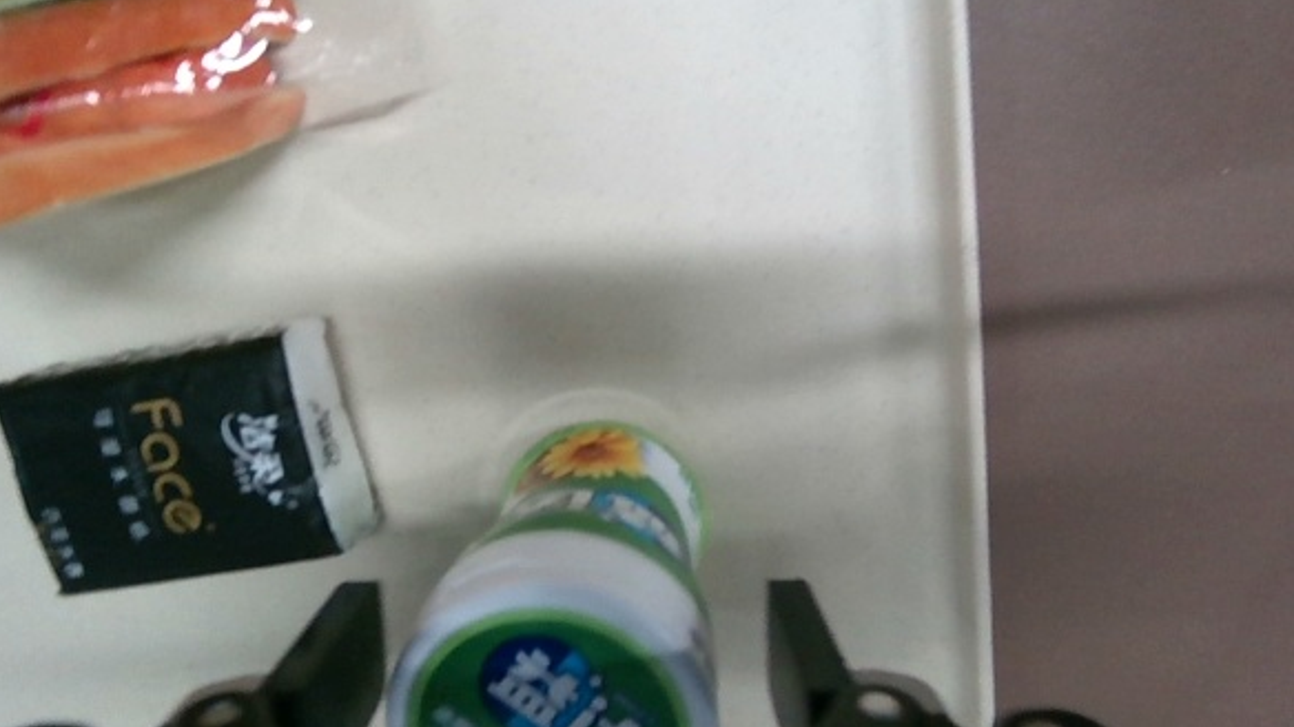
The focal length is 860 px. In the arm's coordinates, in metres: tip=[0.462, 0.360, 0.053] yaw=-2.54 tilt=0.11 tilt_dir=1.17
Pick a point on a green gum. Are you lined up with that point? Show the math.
Green gum: pixel (561, 668)
Spot straight below the gripper: (581, 604)
Gap right in the image ≈ 0.001 m
Gap up in the image ≈ 0.003 m
Image right, in the arm's axes = (cos(yaw), sin(yaw)) = (cos(-2.54), sin(-2.54)) = (-0.824, -0.566)
Image up, in the arm's axes = (-sin(yaw), cos(yaw)) = (0.566, -0.824)
Move = gap right · image right + gap up · image up = 0.001 · (-0.824, -0.566) + 0.003 · (0.566, -0.824) = (0.001, -0.003) m
New position = tip + move = (0.462, 0.360) + (0.001, -0.003) = (0.463, 0.357) m
Distance to move = √(0.001² + (-0.003)²) = 0.003 m
Lined up (within 0.02 m)? 0.003 < 0.02, so yes
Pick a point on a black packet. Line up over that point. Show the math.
Black packet: pixel (185, 455)
Spot straight below the gripper: (581, 604)
Gap right in the image ≈ -0.093 m
Gap up in the image ≈ 0.017 m
Image right, in the arm's axes = (cos(yaw), sin(yaw)) = (cos(-2.54), sin(-2.54)) = (-0.824, -0.566)
Image up, in the arm's axes = (-sin(yaw), cos(yaw)) = (0.566, -0.824)
Move = gap right · image right + gap up · image up = -0.093 · (-0.824, -0.566) + 0.017 · (0.566, -0.824) = (0.086, 0.039) m
New position = tip + move = (0.462, 0.360) + (0.086, 0.039) = (0.548, 0.399) m
Distance to move = √(0.086² + 0.039²) = 0.094 m
Already lined up (within 0.02 m)? 0.094 ≥ 0.02, so no
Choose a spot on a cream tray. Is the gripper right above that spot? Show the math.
Cream tray: pixel (692, 111)
Spot straight below the gripper: (581, 604)
Gap right in the image ≈ 0.019 m
Gap up in the image ≈ 0.089 m
Image right, in the arm's axes = (cos(yaw), sin(yaw)) = (cos(-2.54), sin(-2.54)) = (-0.824, -0.566)
Image up, in the arm's axes = (-sin(yaw), cos(yaw)) = (0.566, -0.824)
Move = gap right · image right + gap up · image up = 0.019 · (-0.824, -0.566) + 0.089 · (0.566, -0.824) = (0.035, -0.084) m
New position = tip + move = (0.462, 0.360) + (0.035, -0.084) = (0.497, 0.276) m
Distance to move = √(0.035² + (-0.084)²) = 0.091 m
Lined up (within 0.02 m)? 0.091 ≥ 0.02, so no
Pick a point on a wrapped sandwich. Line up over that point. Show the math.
Wrapped sandwich: pixel (105, 45)
Spot straight below the gripper: (581, 604)
Gap right in the image ≈ -0.082 m
Gap up in the image ≈ 0.101 m
Image right, in the arm's axes = (cos(yaw), sin(yaw)) = (cos(-2.54), sin(-2.54)) = (-0.824, -0.566)
Image up, in the arm's axes = (-sin(yaw), cos(yaw)) = (0.566, -0.824)
Move = gap right · image right + gap up · image up = -0.082 · (-0.824, -0.566) + 0.101 · (0.566, -0.824) = (0.125, -0.037) m
New position = tip + move = (0.462, 0.360) + (0.125, -0.037) = (0.587, 0.323) m
Distance to move = √(0.125² + (-0.037)²) = 0.130 m
Already lined up (within 0.02 m)? 0.130 ≥ 0.02, so no
